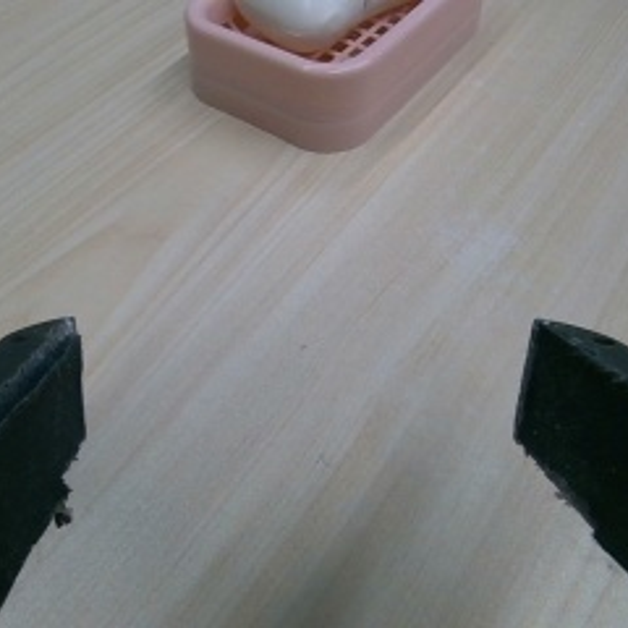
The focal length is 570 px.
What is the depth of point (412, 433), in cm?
15.7
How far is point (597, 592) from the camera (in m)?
0.13
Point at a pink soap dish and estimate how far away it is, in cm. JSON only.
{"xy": [323, 98], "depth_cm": 20.3}
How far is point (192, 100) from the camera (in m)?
0.24
